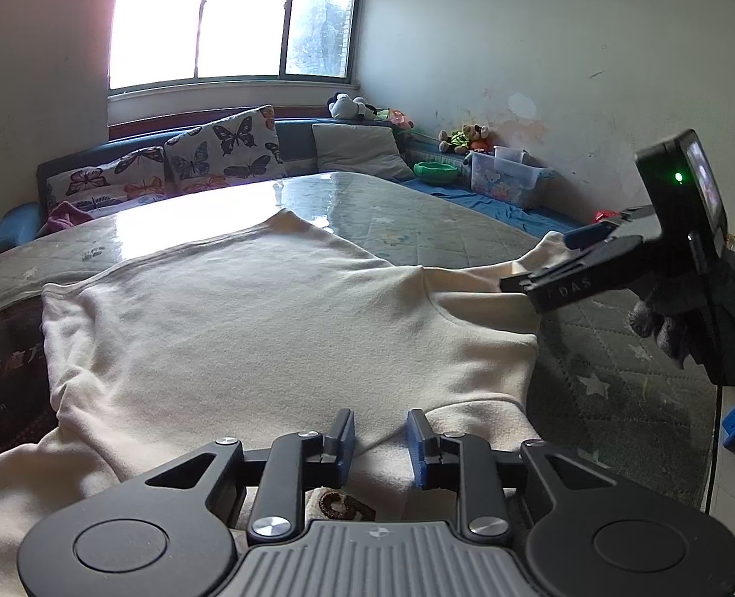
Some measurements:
Input: Work out how far point (506, 85) is from the camera's viewpoint.
Output: 192.8 cm.
Input: Quick one: depth of point (668, 371)?
Output: 22.2 cm.
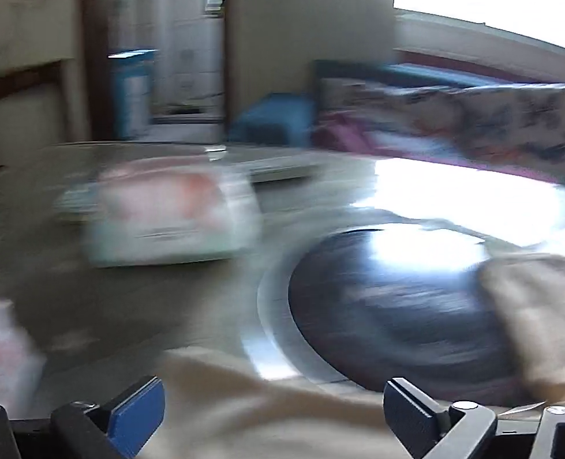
Input: Work out how far point (88, 0) is from the camera's viewpoint.
Output: 186.6 cm.
Input: Quick one: depth of point (60, 379)?
Output: 21.6 cm.
